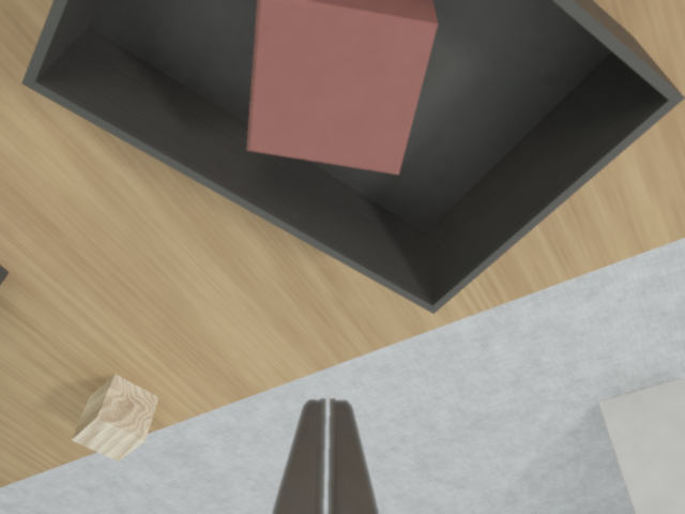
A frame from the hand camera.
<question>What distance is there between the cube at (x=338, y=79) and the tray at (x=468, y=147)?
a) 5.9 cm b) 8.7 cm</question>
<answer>b) 8.7 cm</answer>
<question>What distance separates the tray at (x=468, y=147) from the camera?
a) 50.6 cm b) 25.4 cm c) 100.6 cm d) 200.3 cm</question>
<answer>b) 25.4 cm</answer>
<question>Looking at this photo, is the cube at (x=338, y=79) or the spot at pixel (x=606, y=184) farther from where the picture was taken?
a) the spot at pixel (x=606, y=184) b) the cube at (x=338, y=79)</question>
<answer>a) the spot at pixel (x=606, y=184)</answer>
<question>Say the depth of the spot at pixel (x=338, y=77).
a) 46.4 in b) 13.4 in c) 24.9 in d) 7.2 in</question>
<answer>d) 7.2 in</answer>
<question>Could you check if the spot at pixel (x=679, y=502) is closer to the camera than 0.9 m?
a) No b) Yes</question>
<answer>a) No</answer>
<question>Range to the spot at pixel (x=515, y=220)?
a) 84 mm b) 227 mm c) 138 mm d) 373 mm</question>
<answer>b) 227 mm</answer>
